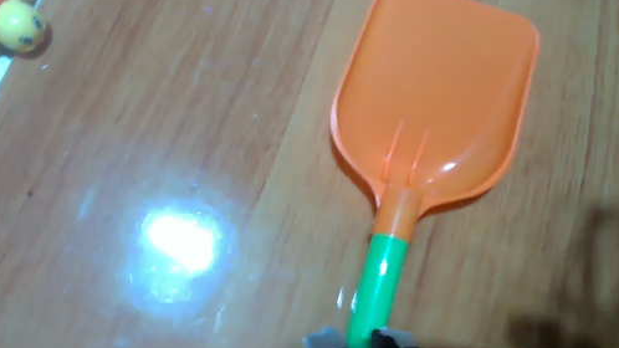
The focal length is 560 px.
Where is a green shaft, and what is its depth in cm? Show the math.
Location: (374, 297)
Edges: (356, 296), (392, 306)
Apparent span = √((392 − 356)² + (306 − 296)²) = 37 px
True span ≈ 1.9 cm
Distance = focal length × true span / apparent span = 560 × 1.9 / 37 = 28.8 cm
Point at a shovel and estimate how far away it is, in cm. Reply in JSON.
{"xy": [430, 105], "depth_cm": 31.7}
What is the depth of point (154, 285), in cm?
31.5
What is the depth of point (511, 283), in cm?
32.2
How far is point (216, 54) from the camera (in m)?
0.337
